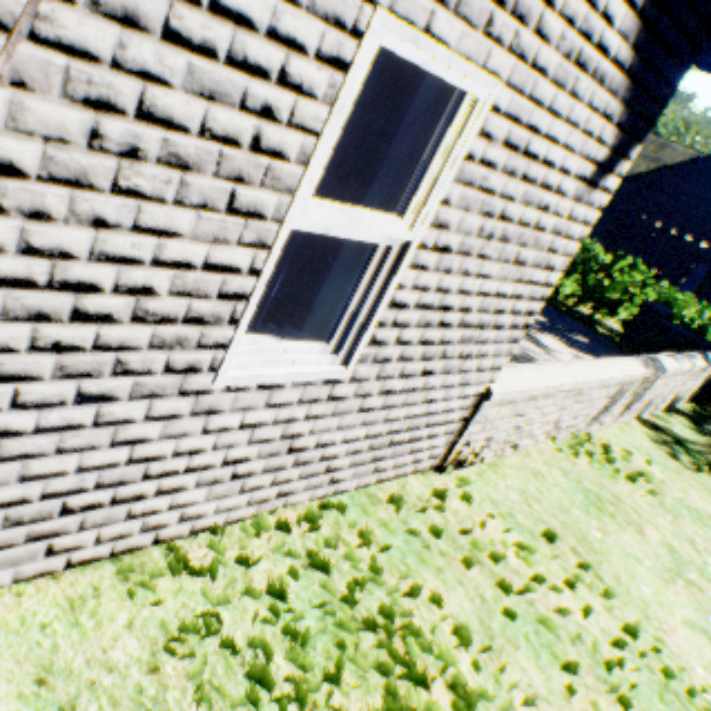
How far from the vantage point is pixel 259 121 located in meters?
2.45

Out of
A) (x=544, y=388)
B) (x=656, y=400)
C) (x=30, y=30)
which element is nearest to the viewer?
(x=30, y=30)

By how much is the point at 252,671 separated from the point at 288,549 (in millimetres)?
902

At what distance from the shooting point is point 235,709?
278 cm

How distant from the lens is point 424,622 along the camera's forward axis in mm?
3865

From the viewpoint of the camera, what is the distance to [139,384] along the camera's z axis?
8.88ft

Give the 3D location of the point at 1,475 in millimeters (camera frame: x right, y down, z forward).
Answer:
(-1292, 440, 2411)

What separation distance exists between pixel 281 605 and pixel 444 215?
2.11m

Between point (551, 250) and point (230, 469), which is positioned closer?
point (230, 469)

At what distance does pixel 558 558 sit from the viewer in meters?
5.51

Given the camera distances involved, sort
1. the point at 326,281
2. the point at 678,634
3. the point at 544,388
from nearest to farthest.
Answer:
the point at 326,281, the point at 678,634, the point at 544,388

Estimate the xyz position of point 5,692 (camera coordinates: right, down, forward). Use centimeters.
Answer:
(-126, 122, 236)

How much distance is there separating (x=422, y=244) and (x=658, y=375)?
7.13 m

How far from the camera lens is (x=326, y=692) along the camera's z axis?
3110mm

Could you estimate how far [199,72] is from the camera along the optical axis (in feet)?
7.06

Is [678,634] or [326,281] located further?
[678,634]

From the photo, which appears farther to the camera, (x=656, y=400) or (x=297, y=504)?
(x=656, y=400)

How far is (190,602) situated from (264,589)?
0.41 meters

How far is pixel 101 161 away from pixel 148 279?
504 millimetres

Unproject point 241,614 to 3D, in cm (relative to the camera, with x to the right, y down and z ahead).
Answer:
(-55, 123, 331)

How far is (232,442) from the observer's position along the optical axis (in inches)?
136

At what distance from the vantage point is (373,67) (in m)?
3.22

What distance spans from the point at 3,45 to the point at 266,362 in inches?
75.6
